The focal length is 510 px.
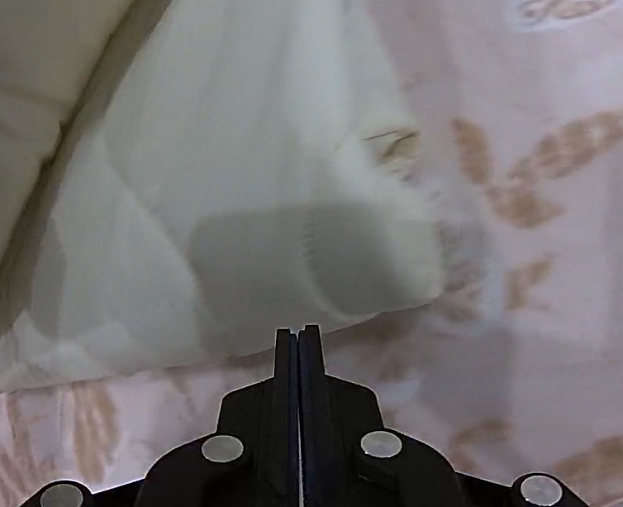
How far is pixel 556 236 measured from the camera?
5.68 inches

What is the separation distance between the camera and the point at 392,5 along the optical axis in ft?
0.667

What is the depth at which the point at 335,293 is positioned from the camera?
0.444 ft

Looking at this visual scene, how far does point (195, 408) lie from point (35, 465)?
0.389 feet

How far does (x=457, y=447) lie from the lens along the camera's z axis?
144mm

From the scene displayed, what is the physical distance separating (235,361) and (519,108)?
0.445 feet

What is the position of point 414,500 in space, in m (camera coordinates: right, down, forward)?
(0.015, 0.036, 0.067)

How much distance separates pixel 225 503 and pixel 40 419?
208mm

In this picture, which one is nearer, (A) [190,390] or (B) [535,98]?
(B) [535,98]

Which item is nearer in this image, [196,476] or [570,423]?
[196,476]

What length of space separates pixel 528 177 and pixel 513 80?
39 millimetres

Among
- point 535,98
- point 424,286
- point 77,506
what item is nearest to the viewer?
point 77,506

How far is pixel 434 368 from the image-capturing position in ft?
0.504

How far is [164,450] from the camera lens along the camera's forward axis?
0.630 ft

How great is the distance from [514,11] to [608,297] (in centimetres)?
11.5

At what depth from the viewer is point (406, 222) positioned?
0.126m

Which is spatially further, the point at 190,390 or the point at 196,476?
the point at 190,390

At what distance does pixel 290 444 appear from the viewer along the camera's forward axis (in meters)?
0.084

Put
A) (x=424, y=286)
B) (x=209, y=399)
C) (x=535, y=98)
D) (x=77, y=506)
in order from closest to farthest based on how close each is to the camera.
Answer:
(x=77, y=506)
(x=424, y=286)
(x=535, y=98)
(x=209, y=399)

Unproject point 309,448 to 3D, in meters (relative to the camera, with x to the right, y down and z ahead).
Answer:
(0.000, 0.033, 0.084)

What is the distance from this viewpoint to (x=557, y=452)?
0.129 m

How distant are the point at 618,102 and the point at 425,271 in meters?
0.092

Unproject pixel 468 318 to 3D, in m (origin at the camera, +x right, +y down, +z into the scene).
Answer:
(0.048, 0.020, 0.152)
